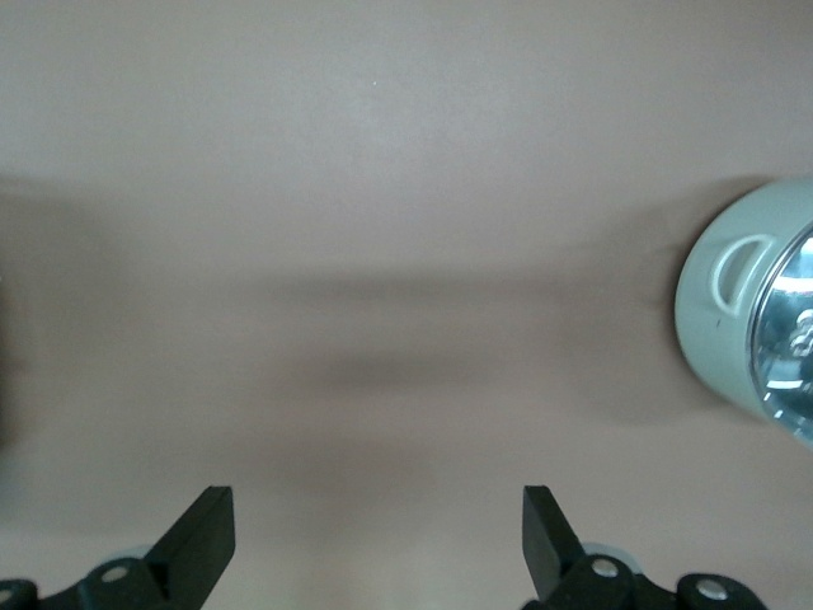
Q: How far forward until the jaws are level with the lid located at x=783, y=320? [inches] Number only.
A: 10.0
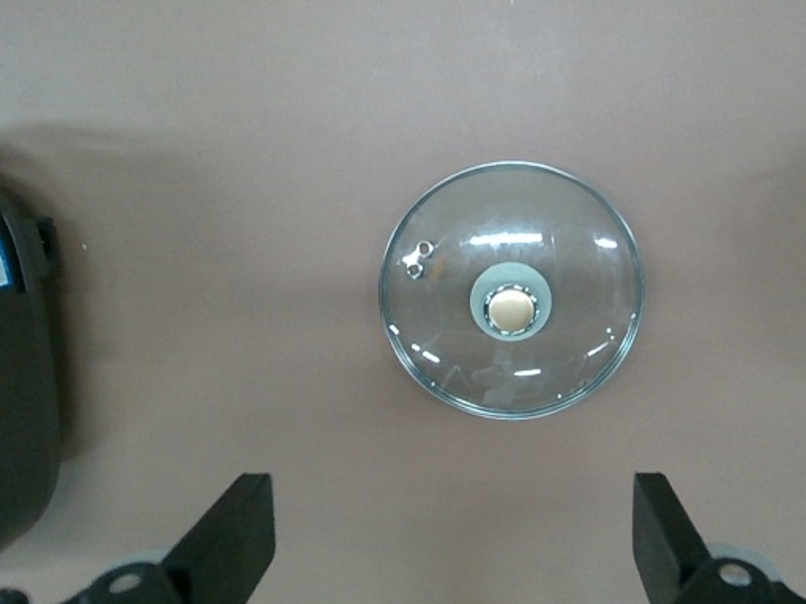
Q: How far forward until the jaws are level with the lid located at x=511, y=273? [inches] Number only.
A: 14.0
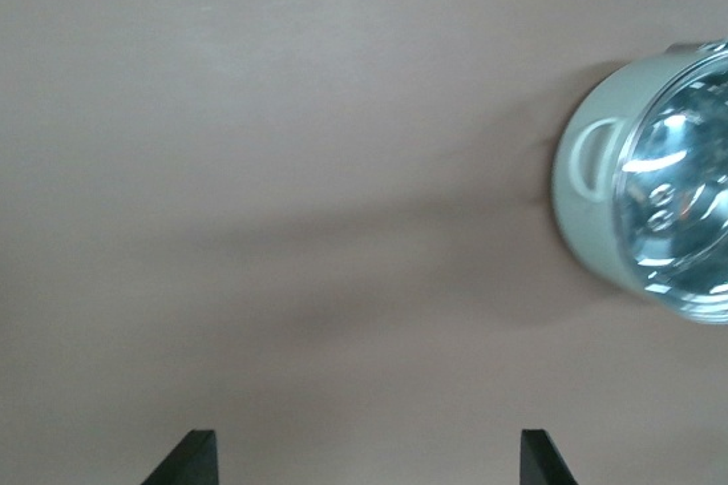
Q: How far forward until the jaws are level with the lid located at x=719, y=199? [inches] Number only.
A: 11.3
